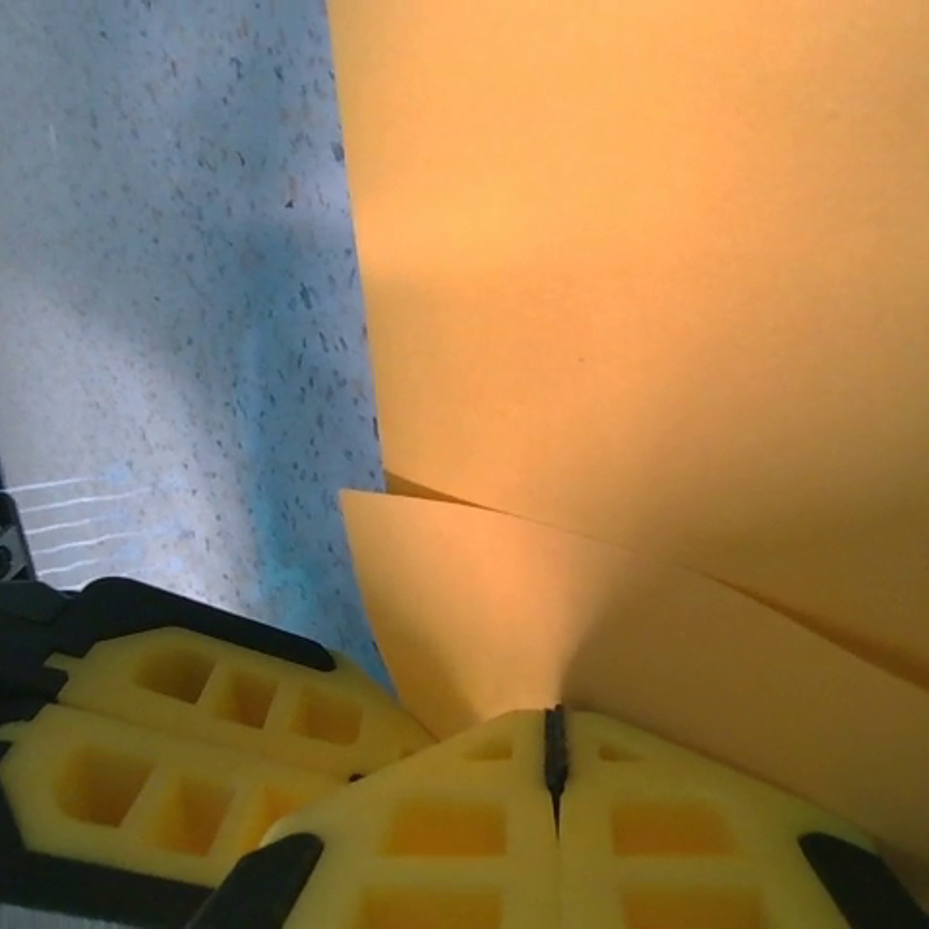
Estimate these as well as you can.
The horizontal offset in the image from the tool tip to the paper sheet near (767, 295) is 17 mm right.
